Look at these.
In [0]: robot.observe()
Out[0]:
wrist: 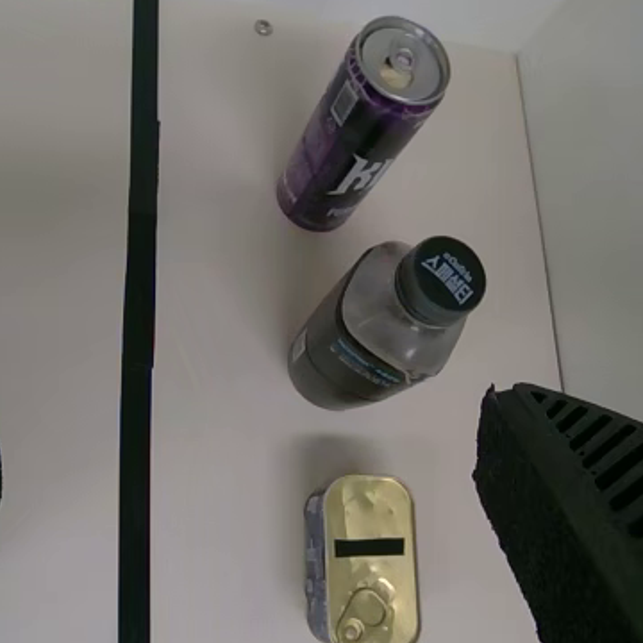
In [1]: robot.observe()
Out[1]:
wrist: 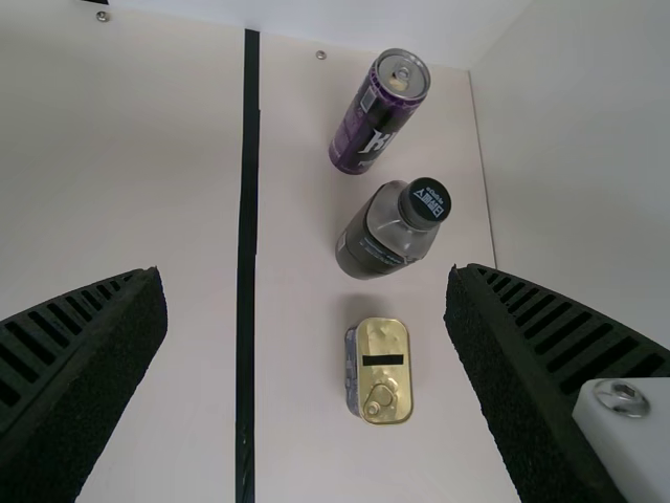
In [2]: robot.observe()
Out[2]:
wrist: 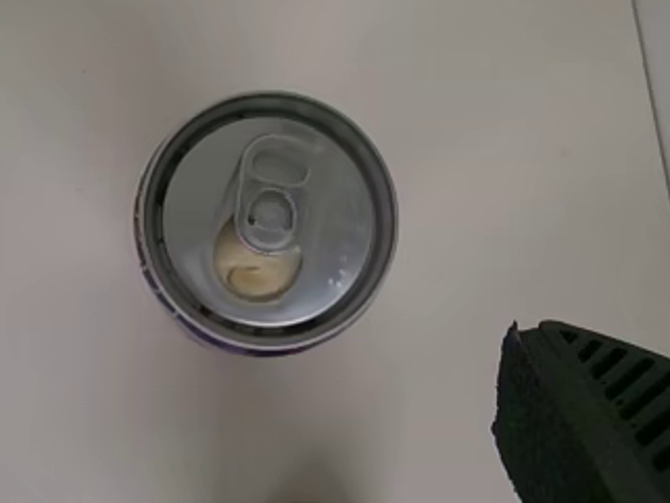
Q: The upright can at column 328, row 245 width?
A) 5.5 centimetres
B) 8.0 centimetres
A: A
